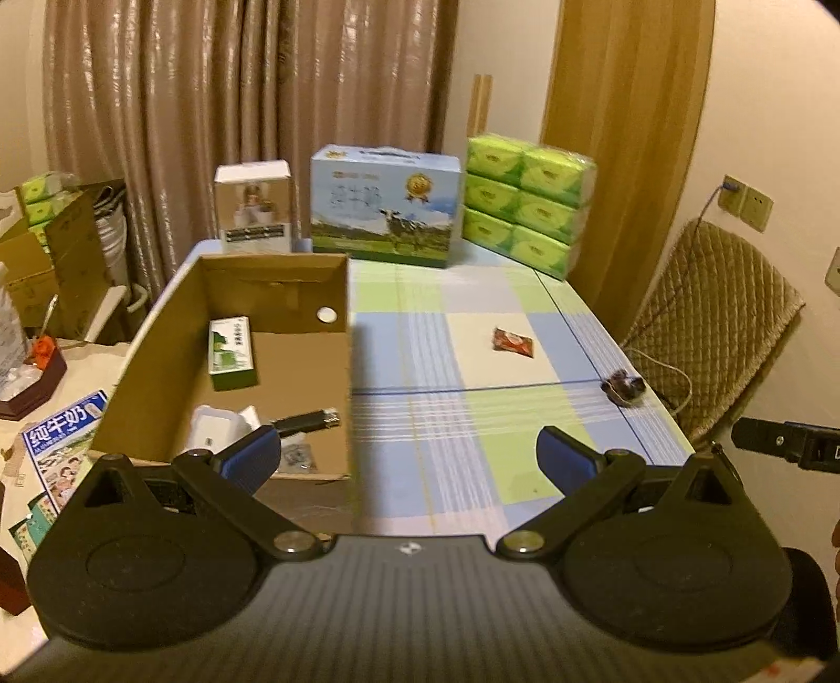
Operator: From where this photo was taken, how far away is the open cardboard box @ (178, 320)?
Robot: It's roughly 0.416 metres from the lens.
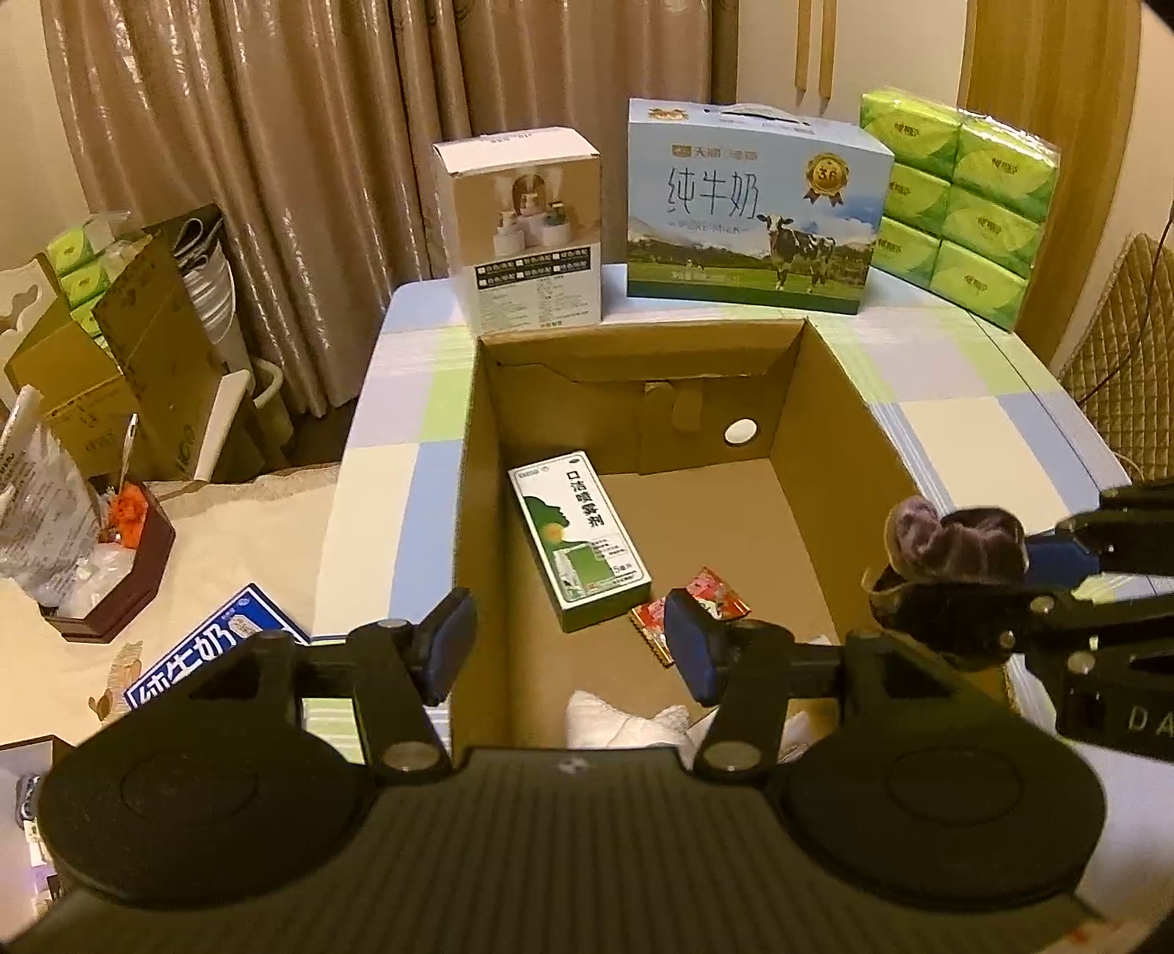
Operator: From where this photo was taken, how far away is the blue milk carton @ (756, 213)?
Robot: It's roughly 0.491 metres from the lens.
